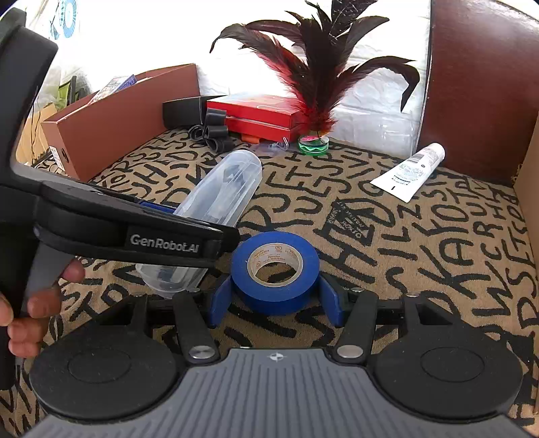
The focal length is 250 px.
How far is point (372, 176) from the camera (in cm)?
25.7
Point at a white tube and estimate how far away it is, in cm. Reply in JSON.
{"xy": [401, 181], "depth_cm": 23.7}
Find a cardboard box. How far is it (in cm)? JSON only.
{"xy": [92, 135], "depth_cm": 28.2}
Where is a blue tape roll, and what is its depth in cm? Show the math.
Pixel: (264, 248)
Opposite edges: (231, 273), (318, 273)
Size in the image = 318 - 231 = 87 px
True size ≈ 4.8 cm
Distance = focal length · true size / size in the image = 250 · 4.8 / 87 = 13.8 cm
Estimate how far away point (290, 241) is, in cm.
14.9
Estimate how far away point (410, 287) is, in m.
0.153
